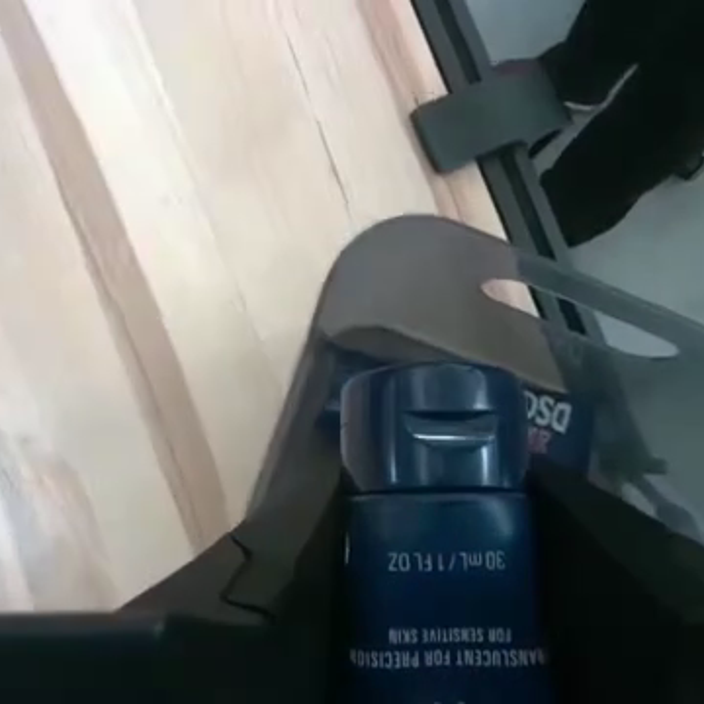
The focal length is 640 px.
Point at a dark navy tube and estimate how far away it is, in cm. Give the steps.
Position in the image: (446, 646)
Opposite edges: (349, 533), (530, 533)
Size in the image = 530 - 349 = 181 px
True size ≈ 2.5 cm
Depth = focal length × true size / size in the image = 640 × 2.5 / 181 = 8.8 cm
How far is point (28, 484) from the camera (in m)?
0.199
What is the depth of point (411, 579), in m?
0.083
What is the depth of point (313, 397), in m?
0.216
